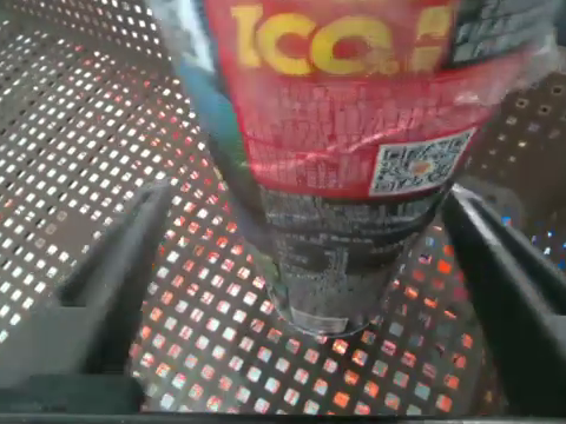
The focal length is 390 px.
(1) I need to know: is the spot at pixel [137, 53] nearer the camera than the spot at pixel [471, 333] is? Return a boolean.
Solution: False
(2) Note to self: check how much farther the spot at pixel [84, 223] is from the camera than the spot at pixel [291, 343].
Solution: 0.043 m
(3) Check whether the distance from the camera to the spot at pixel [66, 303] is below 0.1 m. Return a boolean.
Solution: True
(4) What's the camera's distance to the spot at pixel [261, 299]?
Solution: 0.237 m
